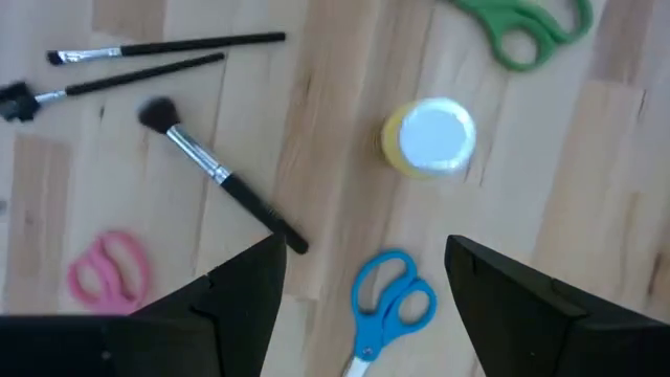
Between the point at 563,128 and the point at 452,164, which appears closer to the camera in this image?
the point at 452,164

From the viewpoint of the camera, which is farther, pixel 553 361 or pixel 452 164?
pixel 452 164

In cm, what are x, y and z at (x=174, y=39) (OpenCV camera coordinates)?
(-10.2, -9.5, 21.4)

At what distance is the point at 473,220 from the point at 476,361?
0.099 m

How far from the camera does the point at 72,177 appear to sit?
0.228 metres

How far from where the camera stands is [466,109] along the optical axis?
21.2 cm

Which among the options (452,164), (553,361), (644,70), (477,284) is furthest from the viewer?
(644,70)

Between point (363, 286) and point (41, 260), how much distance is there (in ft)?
0.742

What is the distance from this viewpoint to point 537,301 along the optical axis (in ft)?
0.215

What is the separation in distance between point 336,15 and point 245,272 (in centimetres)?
18.4

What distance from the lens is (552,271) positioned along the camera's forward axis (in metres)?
0.222

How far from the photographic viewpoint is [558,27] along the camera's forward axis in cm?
20.0

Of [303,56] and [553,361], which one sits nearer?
[553,361]

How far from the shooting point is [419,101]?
0.697ft

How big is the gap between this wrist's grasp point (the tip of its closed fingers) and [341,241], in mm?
118

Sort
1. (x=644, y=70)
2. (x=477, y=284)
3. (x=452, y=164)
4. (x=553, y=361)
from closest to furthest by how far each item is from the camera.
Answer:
(x=553, y=361) → (x=477, y=284) → (x=452, y=164) → (x=644, y=70)

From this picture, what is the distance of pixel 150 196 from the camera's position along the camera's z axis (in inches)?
8.94

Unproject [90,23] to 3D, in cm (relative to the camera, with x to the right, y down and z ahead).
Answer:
(-15.6, -10.6, 21.5)

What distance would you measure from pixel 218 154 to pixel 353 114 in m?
0.091

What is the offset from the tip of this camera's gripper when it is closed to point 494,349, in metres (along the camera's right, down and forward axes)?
(0.027, 0.019, -0.029)

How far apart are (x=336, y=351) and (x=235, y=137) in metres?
0.161

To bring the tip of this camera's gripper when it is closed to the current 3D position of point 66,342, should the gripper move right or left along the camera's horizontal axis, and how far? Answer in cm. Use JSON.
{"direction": "left", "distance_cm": 3.9}

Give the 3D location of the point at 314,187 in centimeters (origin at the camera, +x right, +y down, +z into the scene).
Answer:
(-1.3, -0.1, 22.2)

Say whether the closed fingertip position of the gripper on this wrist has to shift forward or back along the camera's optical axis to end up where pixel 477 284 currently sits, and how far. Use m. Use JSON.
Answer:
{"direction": "back", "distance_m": 0.023}

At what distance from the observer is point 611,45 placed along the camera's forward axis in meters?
0.204

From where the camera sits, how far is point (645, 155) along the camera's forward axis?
8.29 inches

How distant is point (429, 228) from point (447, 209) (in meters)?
0.017
